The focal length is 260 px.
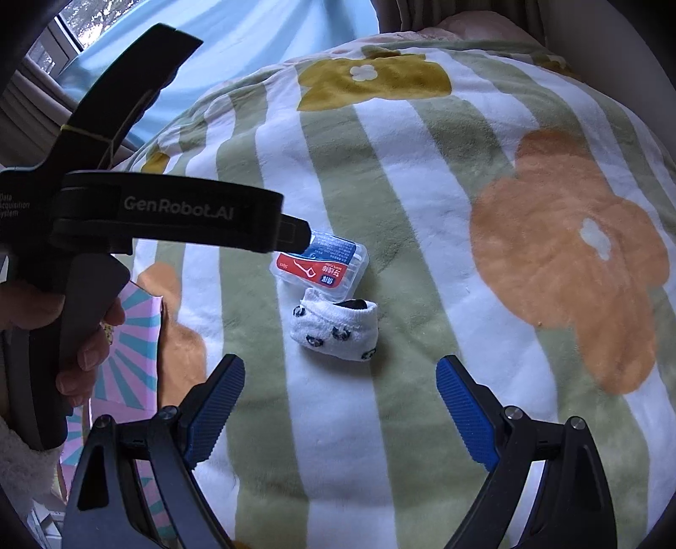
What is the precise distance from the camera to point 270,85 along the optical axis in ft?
1.195

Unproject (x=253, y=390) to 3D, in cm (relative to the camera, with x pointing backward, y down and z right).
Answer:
(-20.8, 9.2, -7.2)

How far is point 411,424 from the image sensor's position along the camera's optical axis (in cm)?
16.0

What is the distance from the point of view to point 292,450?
18.6cm

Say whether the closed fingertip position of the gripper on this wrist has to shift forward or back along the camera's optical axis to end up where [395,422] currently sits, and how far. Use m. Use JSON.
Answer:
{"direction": "forward", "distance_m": 0.036}

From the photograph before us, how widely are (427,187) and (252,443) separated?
28.3cm

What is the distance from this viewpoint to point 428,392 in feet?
0.541

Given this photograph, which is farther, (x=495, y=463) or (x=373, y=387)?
(x=373, y=387)

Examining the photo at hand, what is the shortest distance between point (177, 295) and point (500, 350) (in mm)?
338

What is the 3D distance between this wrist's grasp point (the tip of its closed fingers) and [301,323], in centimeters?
6.6

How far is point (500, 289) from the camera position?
17.3cm

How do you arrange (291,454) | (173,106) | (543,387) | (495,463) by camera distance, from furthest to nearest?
(173,106)
(291,454)
(543,387)
(495,463)

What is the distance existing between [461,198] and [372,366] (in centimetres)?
16.3

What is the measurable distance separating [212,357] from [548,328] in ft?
0.978

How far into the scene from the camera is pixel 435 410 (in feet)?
0.518

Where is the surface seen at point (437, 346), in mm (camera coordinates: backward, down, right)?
(-176, 43, 75)

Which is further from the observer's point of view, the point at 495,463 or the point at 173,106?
the point at 173,106

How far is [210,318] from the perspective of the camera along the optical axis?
9.88 inches

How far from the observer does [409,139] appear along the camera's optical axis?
230 mm

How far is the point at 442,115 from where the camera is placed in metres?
0.221

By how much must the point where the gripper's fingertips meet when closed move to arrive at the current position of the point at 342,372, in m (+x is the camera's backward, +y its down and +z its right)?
(-0.064, 0.030, 0.005)

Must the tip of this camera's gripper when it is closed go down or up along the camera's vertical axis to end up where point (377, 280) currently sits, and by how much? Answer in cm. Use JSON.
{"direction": "up", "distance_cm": 4.2}

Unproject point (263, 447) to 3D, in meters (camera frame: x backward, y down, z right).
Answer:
(-0.193, 0.143, -0.063)

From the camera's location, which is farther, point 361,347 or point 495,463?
point 361,347

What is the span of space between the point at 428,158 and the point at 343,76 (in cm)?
22.2

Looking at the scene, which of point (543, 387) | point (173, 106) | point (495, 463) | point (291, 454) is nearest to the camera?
point (495, 463)

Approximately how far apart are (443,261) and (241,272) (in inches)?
7.82
